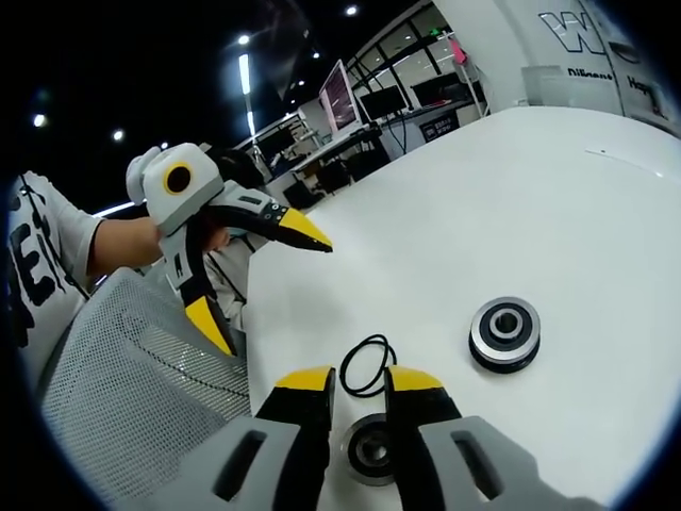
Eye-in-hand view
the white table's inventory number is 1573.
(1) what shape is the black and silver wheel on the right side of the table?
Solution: it's round, with a round hole in the middle.
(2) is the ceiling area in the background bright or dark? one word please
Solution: dark
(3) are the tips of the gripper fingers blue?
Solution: no, they're yellow
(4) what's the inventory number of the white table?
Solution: the white table's inventory number is 1573.
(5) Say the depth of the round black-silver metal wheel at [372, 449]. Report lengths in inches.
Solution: 3.2 inches.
